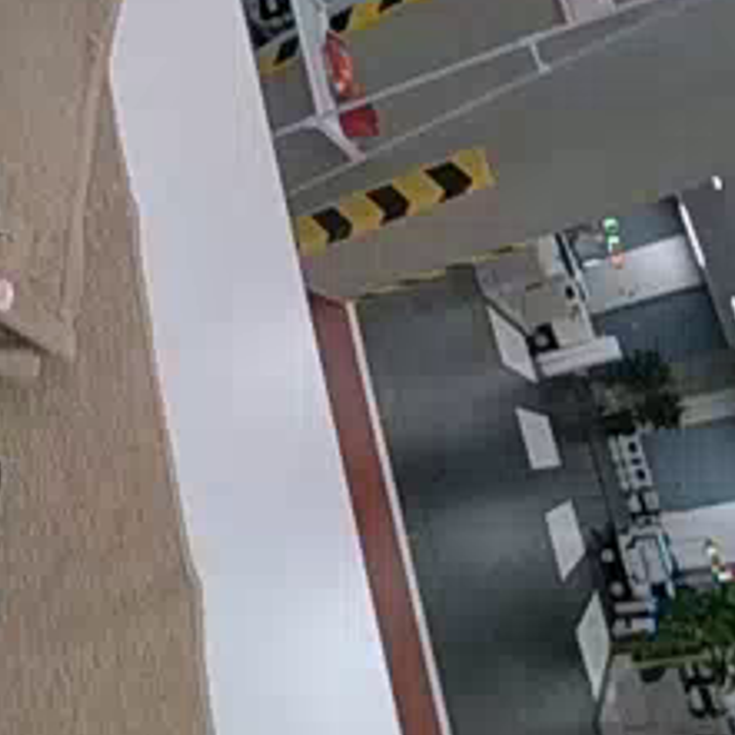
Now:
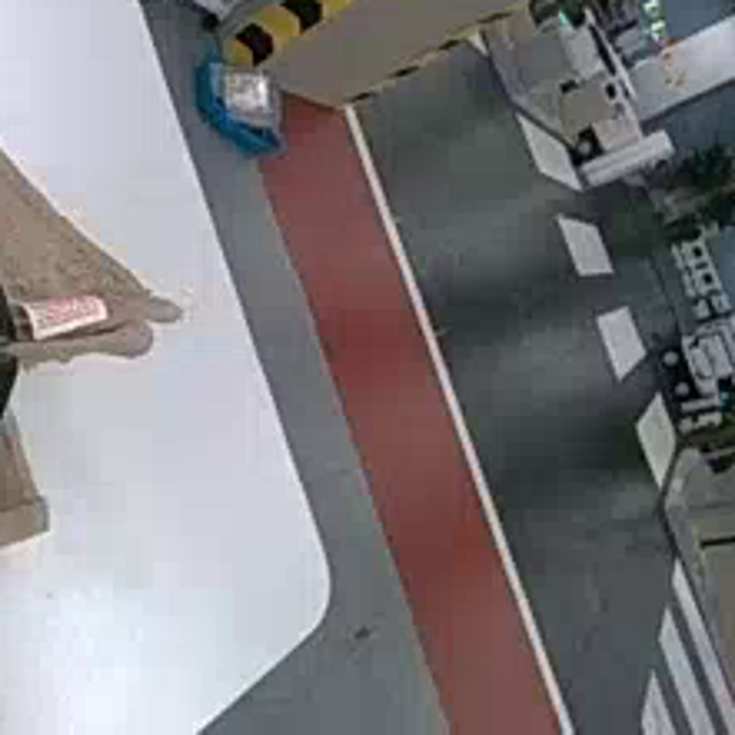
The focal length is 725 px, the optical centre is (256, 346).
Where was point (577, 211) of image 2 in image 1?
[532, 402]
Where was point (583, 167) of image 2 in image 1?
[539, 359]
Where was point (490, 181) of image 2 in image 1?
[461, 371]
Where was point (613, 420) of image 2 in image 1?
[556, 622]
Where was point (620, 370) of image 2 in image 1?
[563, 570]
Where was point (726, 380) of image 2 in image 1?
[659, 586]
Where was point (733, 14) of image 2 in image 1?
[674, 236]
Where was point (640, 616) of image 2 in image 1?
out of view
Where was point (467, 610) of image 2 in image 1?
out of view
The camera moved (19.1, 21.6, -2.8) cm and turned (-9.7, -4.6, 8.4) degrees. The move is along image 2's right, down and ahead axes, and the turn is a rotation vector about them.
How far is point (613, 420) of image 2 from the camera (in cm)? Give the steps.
Same point in image 1: (556, 622)
Lens distortion: small
With the camera's turn undone = (556, 622) rotated by (9.7, 4.6, -8.4) degrees = (640, 447)
Shift in x = 640 − 613 = 27 px
Pixels from centre = 640 − 256 = 384 px
Depth = (focal length × move right − pixels from centre × move ahead) / shift = (725 × 19.1 − 384 × (-2.8)) / 27 = (13847.5 − (-1075.2)) / 27 = 14922.7 / 27 = 552.7 cm
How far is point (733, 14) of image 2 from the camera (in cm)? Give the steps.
Same point in image 1: (674, 236)
Lens distortion: small
With the camera's turn undone = (674, 236) rotated by (9.7, 4.6, -8.4) degrees = (747, 24)
Shift in x = 747 − 733 = 14 px
Pixels from centre = 747 − 256 = 491 px
Depth = (focal length × move right − pixels from centre × move ahead) / shift = (725 × 19.1 − 491 × (-2.8)) / 14 = (13847.5 − (-1374.8)) / 14 = 15222.3 / 14 = 1087.3 cm
